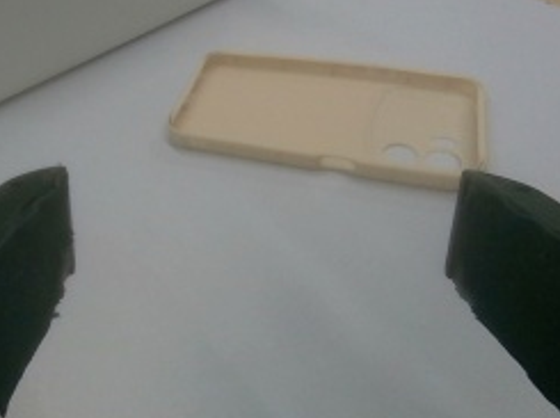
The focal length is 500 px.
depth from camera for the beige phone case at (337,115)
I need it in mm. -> Looks like 286 mm.
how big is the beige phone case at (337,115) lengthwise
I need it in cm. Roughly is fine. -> 17 cm.
